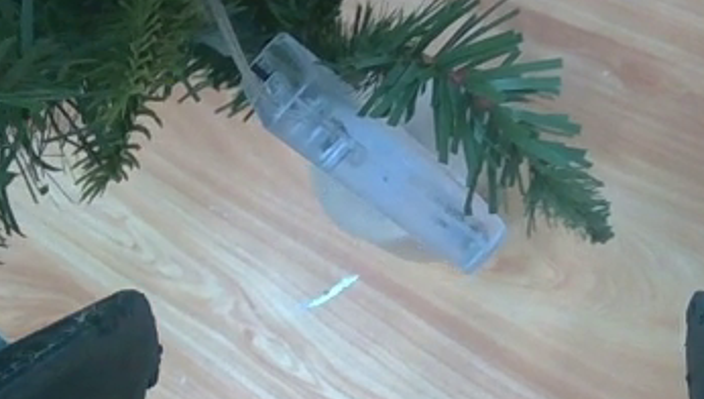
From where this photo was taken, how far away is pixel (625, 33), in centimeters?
roughly 38.3 cm
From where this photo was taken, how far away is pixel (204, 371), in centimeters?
roughly 43.4 cm
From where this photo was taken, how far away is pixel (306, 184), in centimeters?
roughly 43.6 cm
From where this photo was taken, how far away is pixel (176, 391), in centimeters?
roughly 43.8 cm
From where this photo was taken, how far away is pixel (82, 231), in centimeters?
roughly 49.0 cm
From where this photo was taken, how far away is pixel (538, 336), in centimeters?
roughly 36.6 cm
